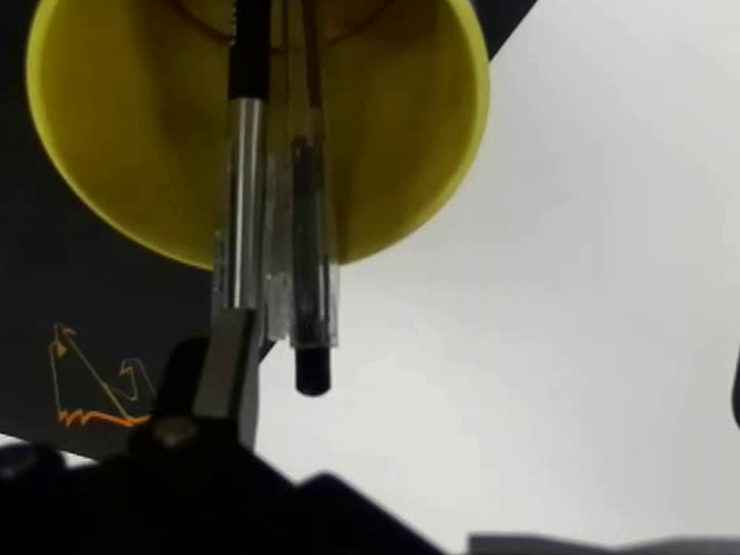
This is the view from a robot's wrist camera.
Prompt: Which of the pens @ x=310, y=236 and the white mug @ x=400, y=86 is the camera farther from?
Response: white mug

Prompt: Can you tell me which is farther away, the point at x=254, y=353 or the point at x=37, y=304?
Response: point at x=37, y=304

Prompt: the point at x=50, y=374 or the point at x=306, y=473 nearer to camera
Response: point at x=50, y=374

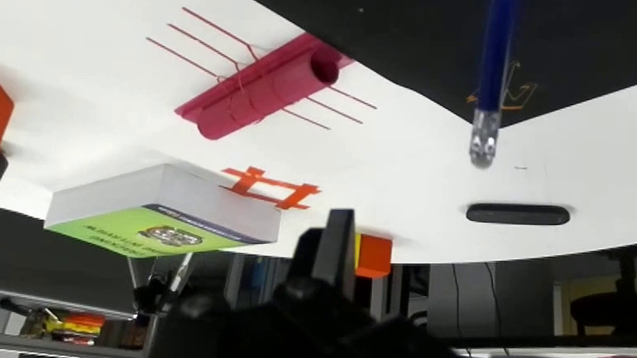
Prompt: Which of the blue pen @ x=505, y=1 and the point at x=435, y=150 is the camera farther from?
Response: point at x=435, y=150

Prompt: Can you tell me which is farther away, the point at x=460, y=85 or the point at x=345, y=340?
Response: point at x=460, y=85

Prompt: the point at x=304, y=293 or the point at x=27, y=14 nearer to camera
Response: point at x=304, y=293

